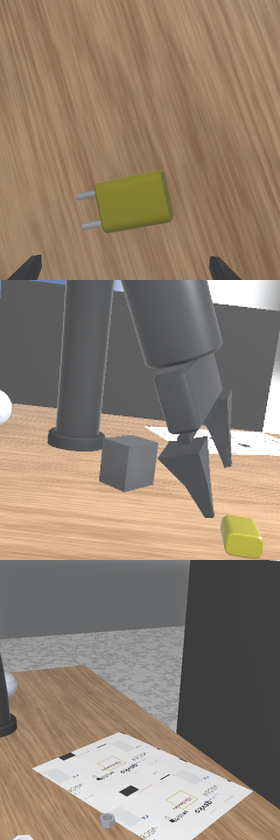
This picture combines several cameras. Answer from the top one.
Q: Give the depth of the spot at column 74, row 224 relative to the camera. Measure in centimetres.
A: 23.7 centimetres
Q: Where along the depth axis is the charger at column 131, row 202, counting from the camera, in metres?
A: 0.208 metres
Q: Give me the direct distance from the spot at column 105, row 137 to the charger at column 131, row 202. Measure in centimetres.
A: 5.0 centimetres
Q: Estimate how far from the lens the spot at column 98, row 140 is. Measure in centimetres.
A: 23.5 centimetres
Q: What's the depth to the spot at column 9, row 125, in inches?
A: 9.8 inches
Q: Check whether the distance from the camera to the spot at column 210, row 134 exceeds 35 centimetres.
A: No
